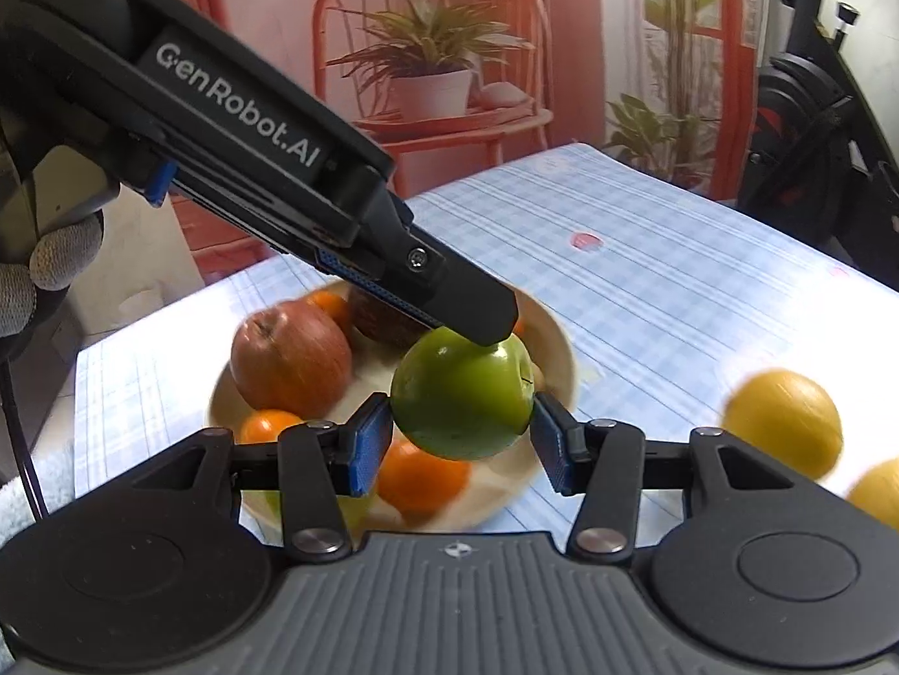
Compared to 0.6 inches, is the green apple seen at (460,397) wider? Yes or no? Yes
Depth of the small orange seen at (416,482) from the viewer? Approx. 7.5 inches
Which sits in front relative to the camera, the green apple seen at (460,397) or the beige plate? The green apple
What's the spatial distance between the small orange seen at (416,482) and the green apple seen at (460,397)? Approx. 3.7 inches
